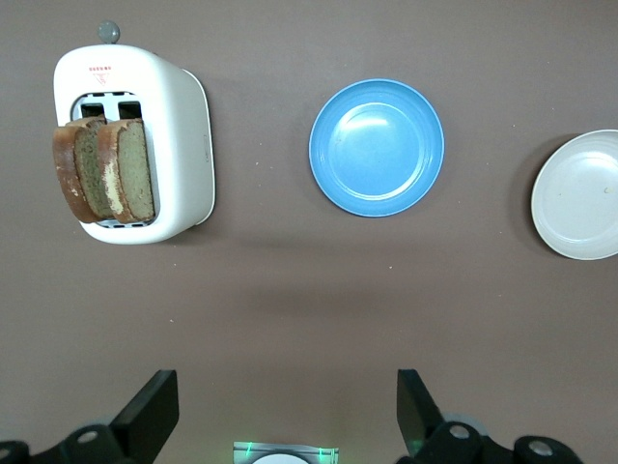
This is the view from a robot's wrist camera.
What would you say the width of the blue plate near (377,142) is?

About 19.6 centimeters

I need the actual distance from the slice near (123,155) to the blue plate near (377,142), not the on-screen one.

About 34.9 centimeters

